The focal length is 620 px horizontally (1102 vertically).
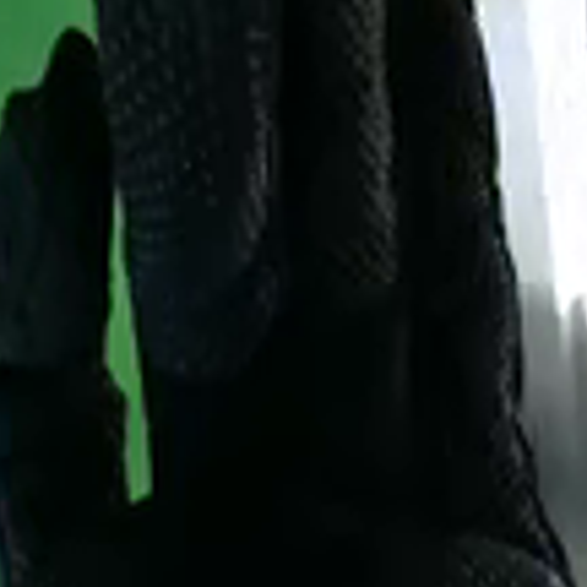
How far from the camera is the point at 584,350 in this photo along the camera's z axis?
2.29 meters

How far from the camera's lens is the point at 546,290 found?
2.33 m

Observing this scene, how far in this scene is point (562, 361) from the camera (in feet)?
7.71

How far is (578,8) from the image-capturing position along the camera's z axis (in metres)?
2.23
